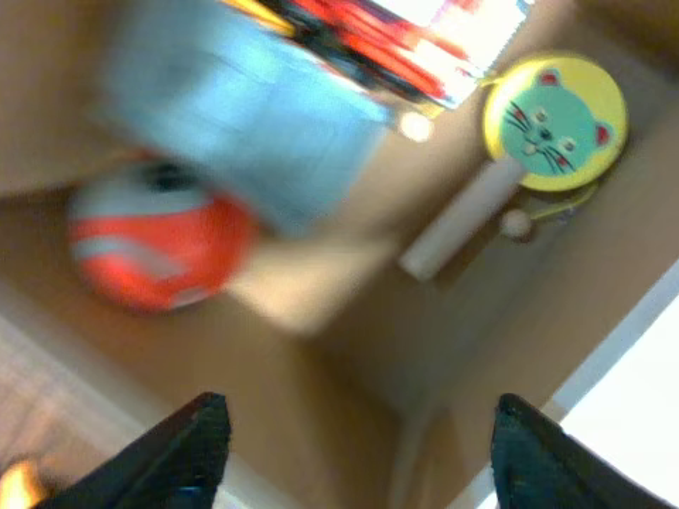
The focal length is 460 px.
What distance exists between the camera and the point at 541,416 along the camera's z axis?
0.260ft

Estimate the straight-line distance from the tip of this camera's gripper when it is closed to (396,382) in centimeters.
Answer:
12.3

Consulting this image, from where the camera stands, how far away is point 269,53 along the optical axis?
130 mm

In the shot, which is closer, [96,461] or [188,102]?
[188,102]

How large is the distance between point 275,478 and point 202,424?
0.067 m

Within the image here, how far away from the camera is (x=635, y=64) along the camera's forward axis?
16.8 centimetres

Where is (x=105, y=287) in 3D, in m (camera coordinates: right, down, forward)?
(-0.086, 0.012, 0.171)

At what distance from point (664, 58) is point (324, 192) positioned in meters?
0.138

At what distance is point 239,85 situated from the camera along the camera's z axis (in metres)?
0.132

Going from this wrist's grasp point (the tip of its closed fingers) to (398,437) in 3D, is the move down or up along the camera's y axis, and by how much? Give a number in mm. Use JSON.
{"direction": "down", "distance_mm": 46}

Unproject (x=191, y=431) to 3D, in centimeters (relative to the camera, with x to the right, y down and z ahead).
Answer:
(-2.6, 3.2, 8.2)

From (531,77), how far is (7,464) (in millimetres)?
348

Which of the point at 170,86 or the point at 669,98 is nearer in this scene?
the point at 170,86

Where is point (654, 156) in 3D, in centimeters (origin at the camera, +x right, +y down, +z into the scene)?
(10.9, -3.4, 15.5)

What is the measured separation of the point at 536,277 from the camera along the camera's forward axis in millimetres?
183

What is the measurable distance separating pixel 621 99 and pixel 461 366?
0.124 m

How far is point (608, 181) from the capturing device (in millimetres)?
174

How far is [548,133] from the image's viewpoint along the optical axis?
177mm

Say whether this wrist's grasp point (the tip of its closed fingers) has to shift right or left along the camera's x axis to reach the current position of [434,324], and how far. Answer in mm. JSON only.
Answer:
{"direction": "right", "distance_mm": 41}

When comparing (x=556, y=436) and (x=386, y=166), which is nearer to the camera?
(x=556, y=436)

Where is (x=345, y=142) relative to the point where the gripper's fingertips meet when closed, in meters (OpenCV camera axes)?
(0.000, -0.067, 0.042)

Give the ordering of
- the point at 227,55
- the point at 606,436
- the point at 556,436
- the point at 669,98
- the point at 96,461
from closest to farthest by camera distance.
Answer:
1. the point at 556,436
2. the point at 227,55
3. the point at 669,98
4. the point at 606,436
5. the point at 96,461

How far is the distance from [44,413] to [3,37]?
210 mm

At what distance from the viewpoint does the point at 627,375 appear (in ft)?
0.627

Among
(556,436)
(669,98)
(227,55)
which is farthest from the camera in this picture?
(669,98)

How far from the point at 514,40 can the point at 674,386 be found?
0.158m

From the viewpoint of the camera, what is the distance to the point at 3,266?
6.01 inches
